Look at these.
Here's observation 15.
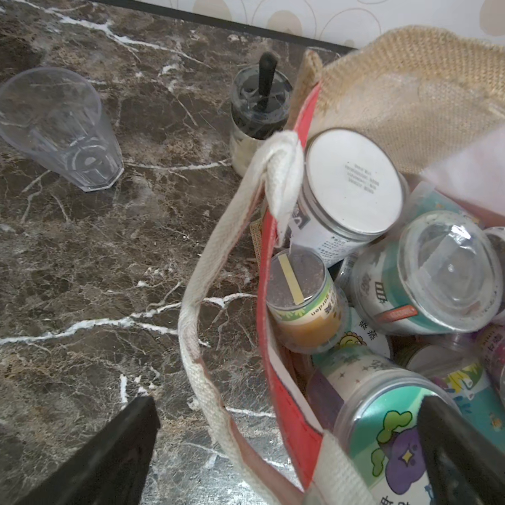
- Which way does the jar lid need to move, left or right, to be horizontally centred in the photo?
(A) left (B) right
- A
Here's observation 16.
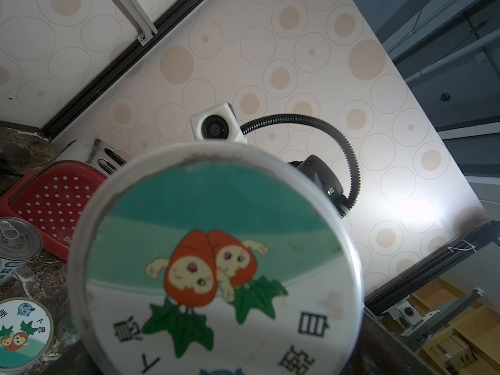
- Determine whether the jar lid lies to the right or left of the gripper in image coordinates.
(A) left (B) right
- A
